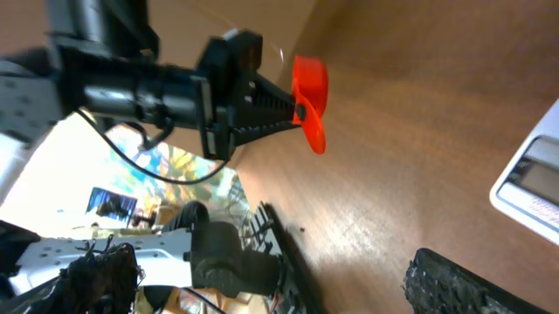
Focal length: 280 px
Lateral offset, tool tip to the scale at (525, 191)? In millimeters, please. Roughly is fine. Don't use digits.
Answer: Right by one hundred eighty-six millimetres
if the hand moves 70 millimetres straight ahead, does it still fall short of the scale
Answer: Yep
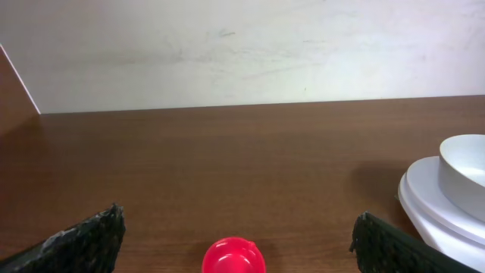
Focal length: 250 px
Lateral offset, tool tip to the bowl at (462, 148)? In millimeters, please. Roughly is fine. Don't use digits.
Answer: Right by two hundred sixty-five millimetres
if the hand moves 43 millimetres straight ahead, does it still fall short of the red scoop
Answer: Yep
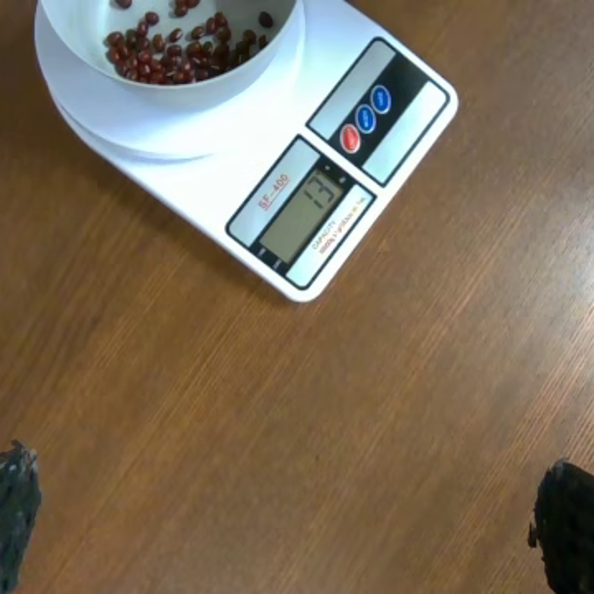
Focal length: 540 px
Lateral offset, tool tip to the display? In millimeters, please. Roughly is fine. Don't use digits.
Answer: Right by thirteen millimetres
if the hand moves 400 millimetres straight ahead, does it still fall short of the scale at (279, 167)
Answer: Nope
